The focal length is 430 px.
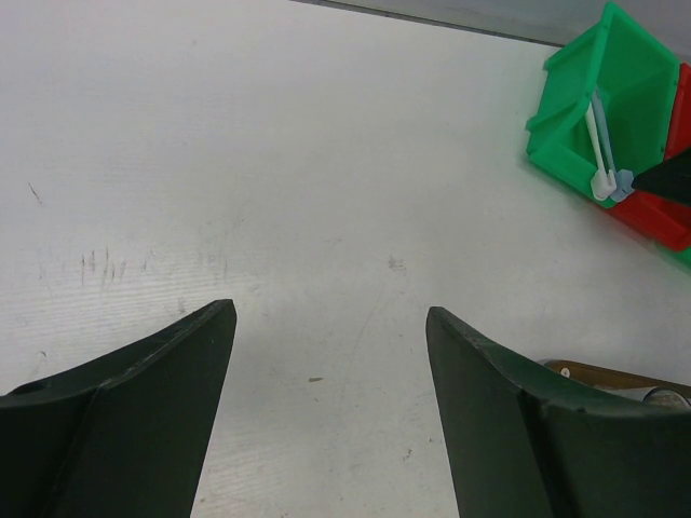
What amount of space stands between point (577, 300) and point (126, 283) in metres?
0.462

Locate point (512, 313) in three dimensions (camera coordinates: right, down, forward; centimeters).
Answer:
(17.9, 5.2, 44.7)

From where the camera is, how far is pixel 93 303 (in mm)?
312

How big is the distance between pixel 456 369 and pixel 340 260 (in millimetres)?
278

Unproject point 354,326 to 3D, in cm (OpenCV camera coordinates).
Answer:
(1.0, 5.6, 38.3)

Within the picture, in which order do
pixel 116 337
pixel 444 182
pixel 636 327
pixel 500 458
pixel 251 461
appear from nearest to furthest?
pixel 500 458
pixel 116 337
pixel 251 461
pixel 444 182
pixel 636 327

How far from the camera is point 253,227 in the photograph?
362 mm

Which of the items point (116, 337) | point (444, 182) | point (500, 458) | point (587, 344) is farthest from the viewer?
point (587, 344)

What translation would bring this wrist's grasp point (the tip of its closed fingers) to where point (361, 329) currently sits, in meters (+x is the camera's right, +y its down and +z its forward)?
(0.021, 0.042, 0.235)

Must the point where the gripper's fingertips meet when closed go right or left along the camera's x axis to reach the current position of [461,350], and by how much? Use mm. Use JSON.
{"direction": "right", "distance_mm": 35}

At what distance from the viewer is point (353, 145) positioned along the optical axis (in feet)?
1.331

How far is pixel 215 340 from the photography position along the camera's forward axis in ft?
0.428

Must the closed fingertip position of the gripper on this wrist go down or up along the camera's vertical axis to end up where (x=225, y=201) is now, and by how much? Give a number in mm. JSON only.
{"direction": "up", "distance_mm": 70}

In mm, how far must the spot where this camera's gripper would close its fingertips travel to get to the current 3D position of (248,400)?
226

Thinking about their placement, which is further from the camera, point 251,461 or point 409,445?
point 409,445

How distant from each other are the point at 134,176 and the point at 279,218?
0.119 meters

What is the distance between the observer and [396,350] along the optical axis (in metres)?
0.394

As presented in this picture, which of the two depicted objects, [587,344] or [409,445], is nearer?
[409,445]

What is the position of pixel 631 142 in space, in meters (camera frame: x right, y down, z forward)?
(0.329, -0.138, 0.480)

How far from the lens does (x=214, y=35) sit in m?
0.371

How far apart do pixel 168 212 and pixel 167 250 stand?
0.032m

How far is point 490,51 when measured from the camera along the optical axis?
1.588 ft

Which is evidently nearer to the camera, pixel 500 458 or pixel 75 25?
pixel 500 458

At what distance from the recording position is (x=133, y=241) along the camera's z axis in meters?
0.327

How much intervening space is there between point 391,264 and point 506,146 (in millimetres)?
204

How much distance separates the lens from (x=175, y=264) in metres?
0.336

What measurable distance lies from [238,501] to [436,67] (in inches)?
17.89
